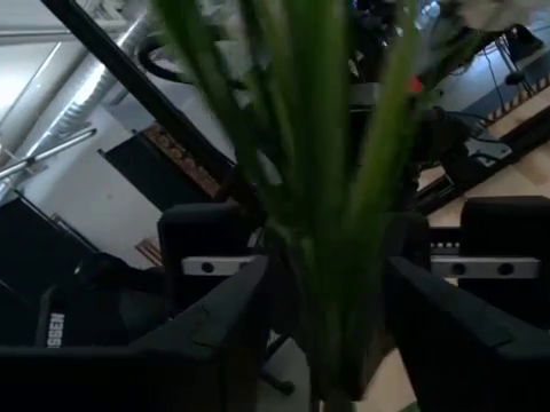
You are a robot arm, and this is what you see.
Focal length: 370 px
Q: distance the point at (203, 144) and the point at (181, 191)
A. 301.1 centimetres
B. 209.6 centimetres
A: A.
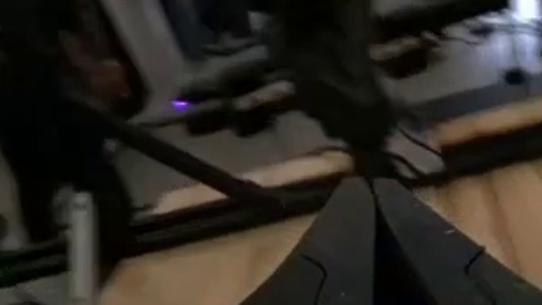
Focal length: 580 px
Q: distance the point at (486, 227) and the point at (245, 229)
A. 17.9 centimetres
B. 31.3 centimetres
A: B.
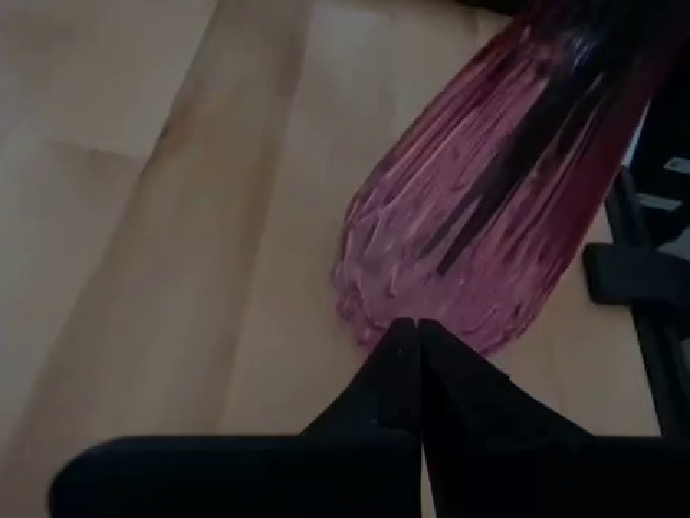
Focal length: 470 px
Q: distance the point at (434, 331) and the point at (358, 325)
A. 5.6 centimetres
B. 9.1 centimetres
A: A.
